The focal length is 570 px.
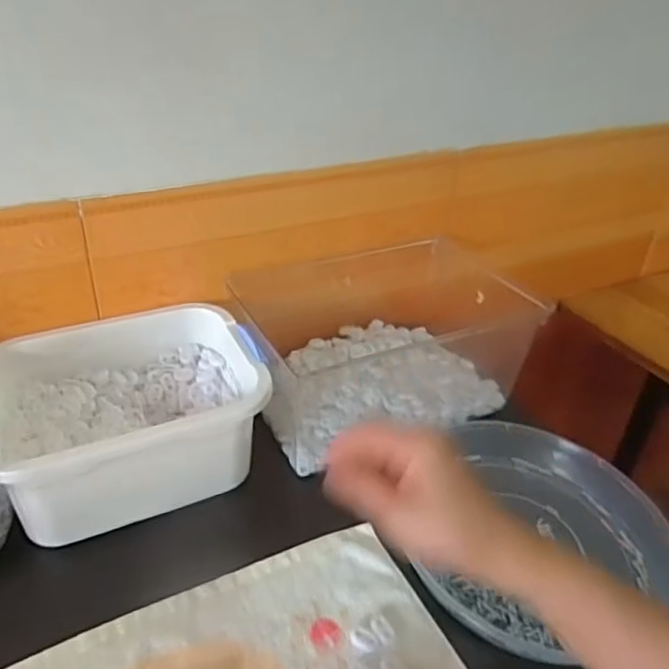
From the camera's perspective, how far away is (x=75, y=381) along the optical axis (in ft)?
1.89

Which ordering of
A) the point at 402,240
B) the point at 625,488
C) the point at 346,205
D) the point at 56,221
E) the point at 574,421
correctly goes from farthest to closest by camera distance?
the point at 574,421 → the point at 402,240 → the point at 346,205 → the point at 625,488 → the point at 56,221

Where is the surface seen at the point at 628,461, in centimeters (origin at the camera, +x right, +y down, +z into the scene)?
(58.6, 25.2, 121.5)

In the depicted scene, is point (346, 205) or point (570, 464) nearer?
point (570, 464)

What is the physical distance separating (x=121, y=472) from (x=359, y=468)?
0.726 feet

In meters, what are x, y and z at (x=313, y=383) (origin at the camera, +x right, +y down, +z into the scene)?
(-0.026, 0.056, 0.670)

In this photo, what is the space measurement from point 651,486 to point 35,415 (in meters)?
1.69

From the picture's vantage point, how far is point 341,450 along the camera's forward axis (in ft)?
1.26

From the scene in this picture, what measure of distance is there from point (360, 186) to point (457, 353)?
252mm

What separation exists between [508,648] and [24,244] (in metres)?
0.53

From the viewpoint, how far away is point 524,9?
2.701ft

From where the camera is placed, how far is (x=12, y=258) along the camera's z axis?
0.51 m

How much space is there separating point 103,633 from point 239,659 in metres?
0.11

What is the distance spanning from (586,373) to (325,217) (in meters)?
0.79

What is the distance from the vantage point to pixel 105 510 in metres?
0.49

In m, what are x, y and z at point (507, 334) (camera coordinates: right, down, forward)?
(0.195, -0.002, 0.668)

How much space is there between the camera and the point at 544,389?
1.34 m

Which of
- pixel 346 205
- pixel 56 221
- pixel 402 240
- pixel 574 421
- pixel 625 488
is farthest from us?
pixel 574 421

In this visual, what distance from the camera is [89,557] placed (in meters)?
0.52

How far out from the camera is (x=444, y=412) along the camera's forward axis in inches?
25.68

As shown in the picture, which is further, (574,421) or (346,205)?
(574,421)

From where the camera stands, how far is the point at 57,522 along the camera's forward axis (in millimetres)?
472

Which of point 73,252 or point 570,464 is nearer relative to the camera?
point 73,252
